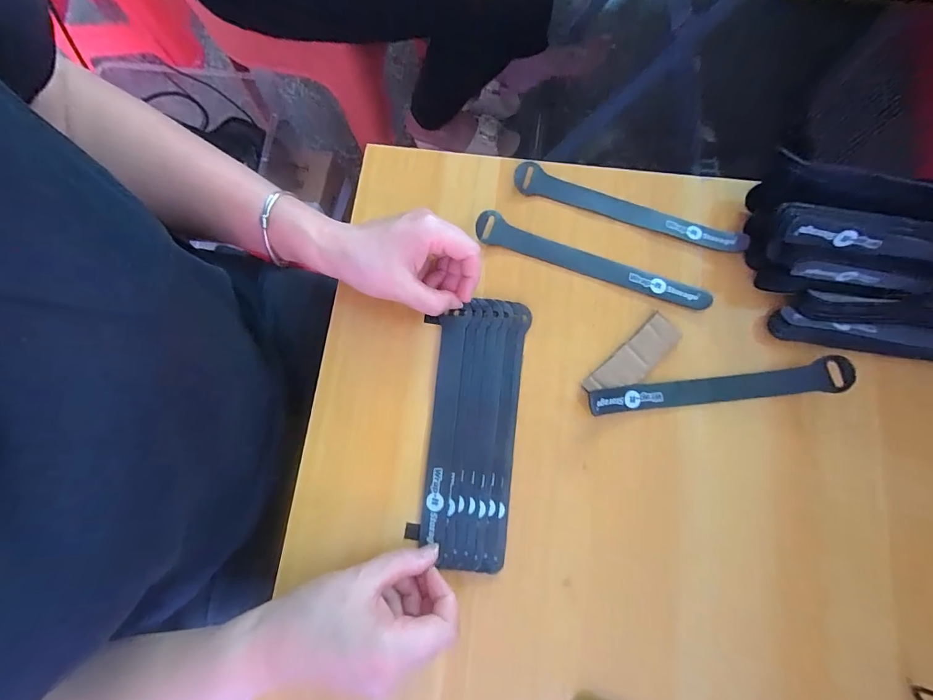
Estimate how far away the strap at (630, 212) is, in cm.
35.4
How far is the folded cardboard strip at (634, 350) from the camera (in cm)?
32.6
